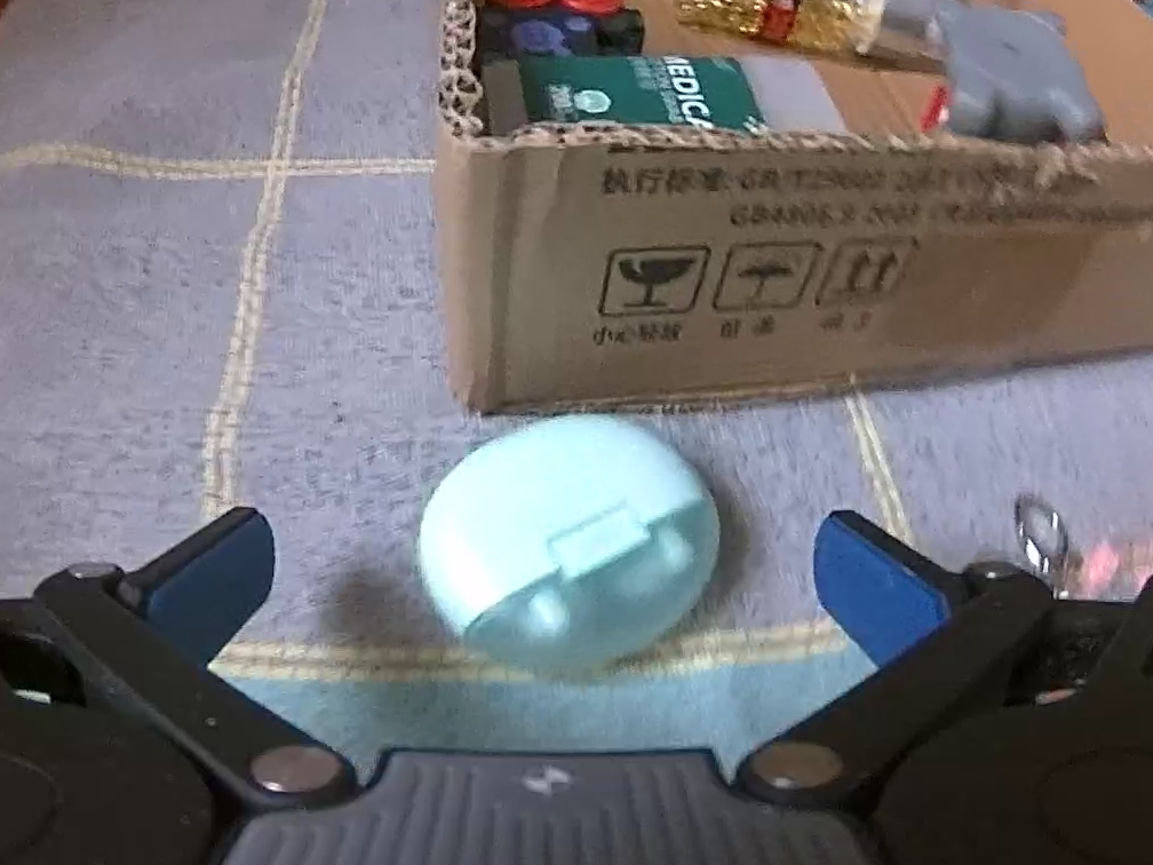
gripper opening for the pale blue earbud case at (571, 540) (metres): 0.058
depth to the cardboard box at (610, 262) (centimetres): 16.2
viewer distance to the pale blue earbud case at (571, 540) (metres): 0.155
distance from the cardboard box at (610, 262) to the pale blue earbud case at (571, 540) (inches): 2.1
